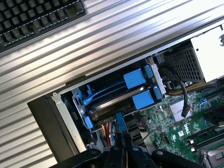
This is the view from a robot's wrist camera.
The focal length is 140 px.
closer to camera (point 38,113 vs the ribbed metal table @ 115,42): Point 38,113.
point 67,84 depth estimate: 18.8 cm.
the black keyboard @ 39,18 camera depth: 30.4 cm.
nearer the camera, the disk @ 110,100 or point 165,19: The disk @ 110,100.
